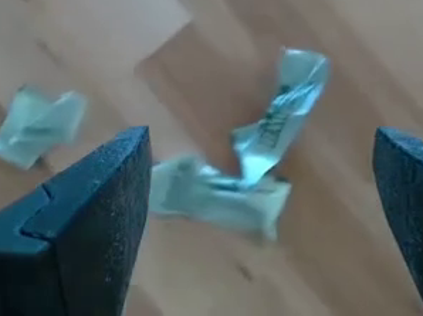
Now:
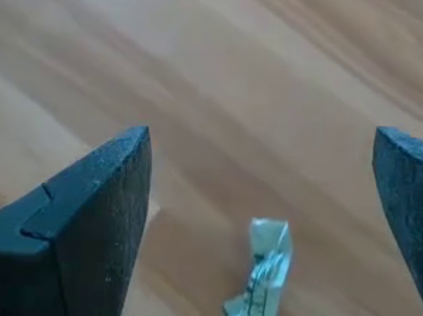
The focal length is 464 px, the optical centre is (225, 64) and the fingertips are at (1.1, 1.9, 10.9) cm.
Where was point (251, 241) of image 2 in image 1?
[279, 72]
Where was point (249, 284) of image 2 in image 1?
[268, 110]
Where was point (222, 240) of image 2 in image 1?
[245, 72]
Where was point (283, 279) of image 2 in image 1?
[307, 108]
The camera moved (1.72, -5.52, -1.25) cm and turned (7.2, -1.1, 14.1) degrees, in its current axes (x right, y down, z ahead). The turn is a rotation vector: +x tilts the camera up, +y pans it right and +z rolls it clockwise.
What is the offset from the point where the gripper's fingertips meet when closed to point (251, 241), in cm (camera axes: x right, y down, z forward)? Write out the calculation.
Match in image 1: (279, 72)
Lens distortion: small
Without the rotation = (279, 72) rotated by (-7.2, 1.1, -14.1) degrees = (296, 116)
Disparity in y = 116 − 241 = -125 px
Pixels from centre = 116 − 64 = 52 px
Depth = (focal length × move down − pixels from centre × move ahead) ÷ disparity = (464 × (-5.52) − 52 × (-1.25)) ÷ (-125) = (-2561.28 − (-65)) ÷ (-125) = -2496.28 ÷ (-125) = 20.0 cm
Right of the camera = (x − centre x) × depth ÷ focal length = (251 − 225) × 20.0 ÷ 464 = 1.1 cm
Down from the camera = (y − centre y) × depth ÷ focal length = (241 − 64) × 20.0 ÷ 464 = 7.6 cm
Offset = (right, down, depth) − fingertips = (1.1, 7.6, 20.0) − (1.1, 1.9, 10.9) = (0.0, 5.7, 9.1) cm
Between the fingers? no
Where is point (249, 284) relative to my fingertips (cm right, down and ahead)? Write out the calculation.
Match in image 1: (268, 110)
Lens distortion: small
Without the rotation = (268, 110) rotated by (-7.2, 1.1, -14.1) degrees = (295, 156)
Disparity in y = 156 − 284 = -128 px
Pixels from centre = 156 − 64 = 92 px
Depth = (focal length × move down − pixels from centre × move ahead) ÷ disparity = (464 × (-5.52) − 92 × (-1.25)) ÷ (-128) = (-2561.28 − (-115)) ÷ (-128) = -2446.28 ÷ (-128) = 19.1 cm
Right of the camera = (x − centre x) × depth ÷ focal length = (249 − 225) × 19.1 ÷ 464 = 1.0 cm
Down from the camera = (y − centre y) × depth ÷ focal length = (284 − 64) × 19.1 ÷ 464 = 9.1 cm
Offset = (right, down, depth) − fingertips = (1.0, 9.1, 19.1) − (1.1, 1.9, 10.9) = (-0.1, 7.2, 8.2) cm
Between the fingers? no
